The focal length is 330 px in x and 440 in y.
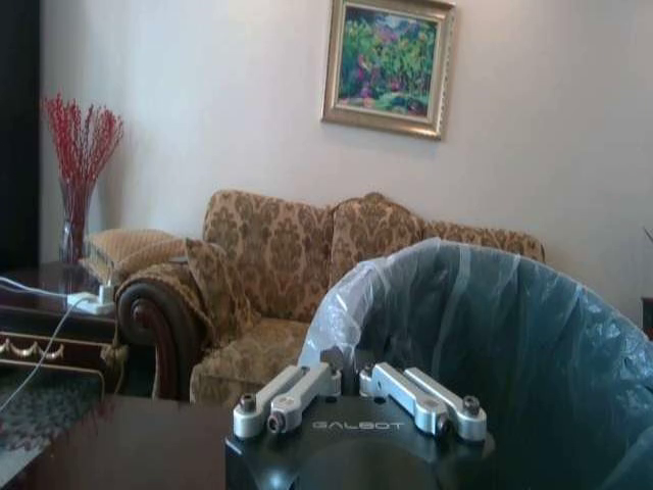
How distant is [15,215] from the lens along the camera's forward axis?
1.940 m

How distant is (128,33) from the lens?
2.061 metres

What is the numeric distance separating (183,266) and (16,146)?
4.452ft

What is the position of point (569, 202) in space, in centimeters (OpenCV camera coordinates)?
(162.5, -22.2, 223.9)

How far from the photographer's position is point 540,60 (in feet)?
7.141

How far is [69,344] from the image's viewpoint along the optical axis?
4.453 ft

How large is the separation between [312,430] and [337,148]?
2.097 meters

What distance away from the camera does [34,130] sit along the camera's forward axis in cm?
201.4

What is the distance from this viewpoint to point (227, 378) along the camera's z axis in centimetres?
124.9

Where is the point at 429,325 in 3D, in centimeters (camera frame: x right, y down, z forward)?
(7.9, 4.8, 26.8)

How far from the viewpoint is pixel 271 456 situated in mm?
124

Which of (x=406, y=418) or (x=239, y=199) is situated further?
(x=239, y=199)

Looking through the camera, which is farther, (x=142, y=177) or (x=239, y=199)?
(x=142, y=177)

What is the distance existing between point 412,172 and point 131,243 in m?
1.689

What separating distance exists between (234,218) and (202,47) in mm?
902

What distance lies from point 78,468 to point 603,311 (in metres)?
0.851

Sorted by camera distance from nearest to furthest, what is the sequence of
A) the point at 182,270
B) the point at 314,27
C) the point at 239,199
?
1. the point at 182,270
2. the point at 239,199
3. the point at 314,27

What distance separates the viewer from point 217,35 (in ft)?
6.843

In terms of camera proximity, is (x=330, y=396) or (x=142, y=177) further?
(x=142, y=177)

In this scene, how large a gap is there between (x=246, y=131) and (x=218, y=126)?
0.177 meters

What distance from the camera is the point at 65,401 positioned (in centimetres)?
170.4

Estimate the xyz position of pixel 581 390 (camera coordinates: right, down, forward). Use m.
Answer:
(0.183, 0.080, 0.241)

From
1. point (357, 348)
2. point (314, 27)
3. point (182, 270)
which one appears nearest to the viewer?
point (357, 348)
